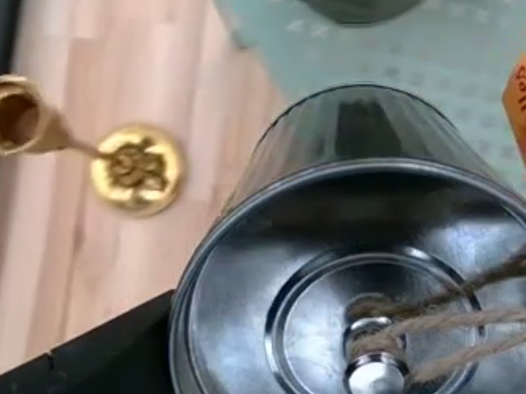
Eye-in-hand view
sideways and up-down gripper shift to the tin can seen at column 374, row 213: Left: 0.002 meters / up: 0.028 meters.
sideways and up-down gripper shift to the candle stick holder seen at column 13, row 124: Left: 0.146 meters / up: 0.022 meters.
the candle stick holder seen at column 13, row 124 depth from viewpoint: 0.220 meters.
